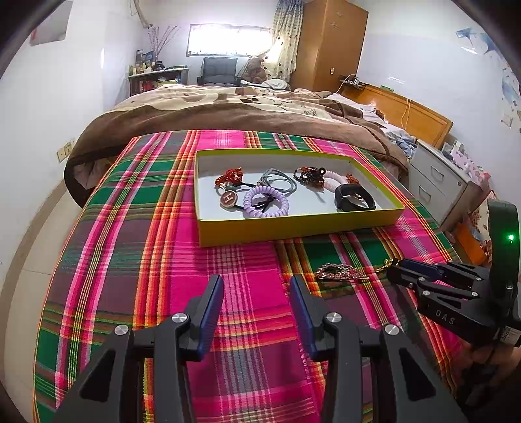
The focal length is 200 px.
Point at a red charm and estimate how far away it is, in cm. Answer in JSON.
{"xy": [234, 175], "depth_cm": 25.1}
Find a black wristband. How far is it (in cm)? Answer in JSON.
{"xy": [346, 190], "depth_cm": 26.2}
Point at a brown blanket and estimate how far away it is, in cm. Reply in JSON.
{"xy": [171, 107], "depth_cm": 68.7}
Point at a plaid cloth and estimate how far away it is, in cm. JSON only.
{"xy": [133, 263], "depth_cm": 15.7}
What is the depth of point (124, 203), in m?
0.211
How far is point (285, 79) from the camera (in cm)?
228.0
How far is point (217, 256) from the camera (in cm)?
18.0
